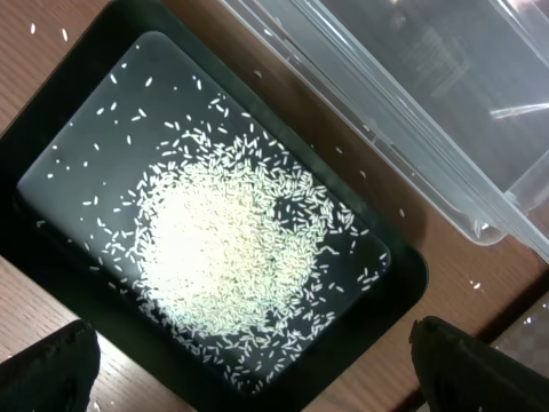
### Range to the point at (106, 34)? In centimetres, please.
Maybe 22.4 cm.

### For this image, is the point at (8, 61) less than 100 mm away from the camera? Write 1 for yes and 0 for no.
0

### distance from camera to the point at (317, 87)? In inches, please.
The camera is 10.4 in from the point at (317, 87).

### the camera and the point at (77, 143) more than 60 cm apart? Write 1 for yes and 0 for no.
0

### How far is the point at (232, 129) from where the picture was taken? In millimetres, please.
263 mm, roughly.

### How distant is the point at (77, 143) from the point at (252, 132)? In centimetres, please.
They're about 12.5 cm apart.

